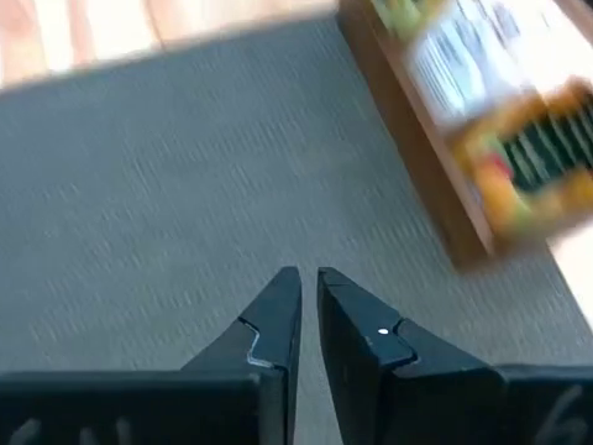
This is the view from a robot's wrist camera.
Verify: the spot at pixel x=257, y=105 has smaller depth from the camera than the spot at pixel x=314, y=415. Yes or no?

no

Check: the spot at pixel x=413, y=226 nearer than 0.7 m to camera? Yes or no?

yes

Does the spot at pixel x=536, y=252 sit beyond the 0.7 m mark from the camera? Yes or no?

no

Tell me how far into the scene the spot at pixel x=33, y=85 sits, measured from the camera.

around 0.331 m

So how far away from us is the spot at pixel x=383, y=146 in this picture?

around 0.304 m

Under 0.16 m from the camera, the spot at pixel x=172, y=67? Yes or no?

no

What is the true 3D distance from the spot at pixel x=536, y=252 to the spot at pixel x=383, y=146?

around 0.126 m

